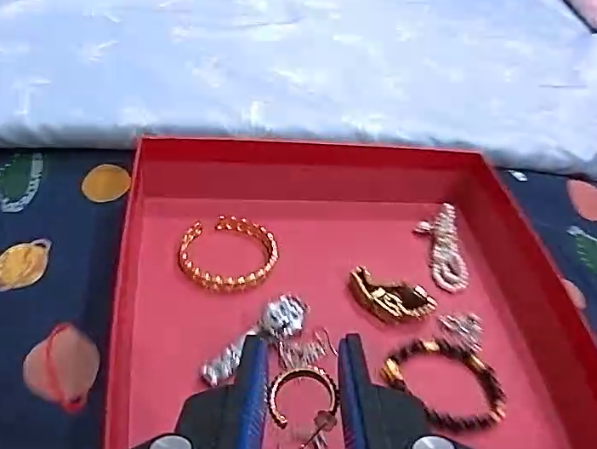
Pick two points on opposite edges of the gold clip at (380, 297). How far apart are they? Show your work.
Actual span ≈ 5.1 cm
Endpoints: (348, 286), (430, 314)
Apparent span = √((430 − 348)² + (314 − 286)²) = 87 px
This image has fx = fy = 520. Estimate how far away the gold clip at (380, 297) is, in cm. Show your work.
Depth = focal length × actual span / apparent span = 520 × 5.1 / 87 = 30.5 cm
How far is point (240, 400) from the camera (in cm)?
9.6
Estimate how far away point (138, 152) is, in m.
0.30
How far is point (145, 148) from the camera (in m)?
0.32
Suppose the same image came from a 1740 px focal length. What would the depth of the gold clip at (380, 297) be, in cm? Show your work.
Depth = focal length × actual span / apparent span = 1740 × 5.1 / 87 = 102.0 cm
